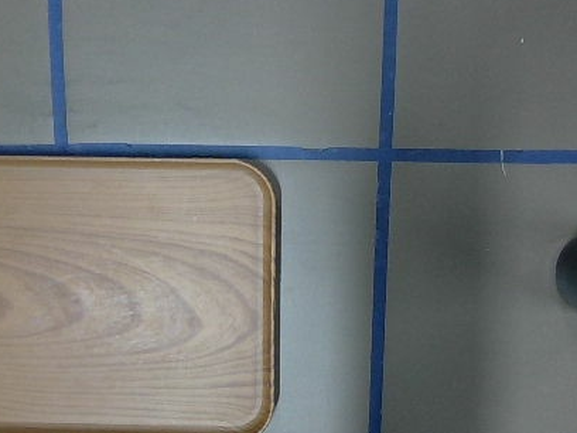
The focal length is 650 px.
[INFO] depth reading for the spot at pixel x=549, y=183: 19.2 inches
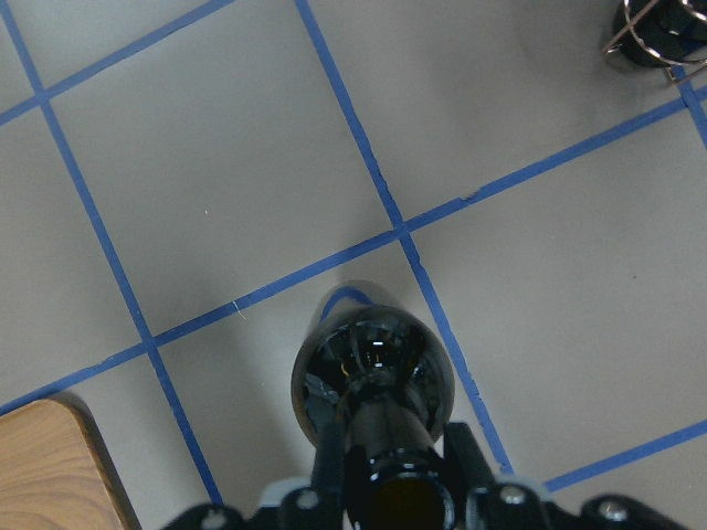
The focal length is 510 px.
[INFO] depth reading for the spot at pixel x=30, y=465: 18.2 inches
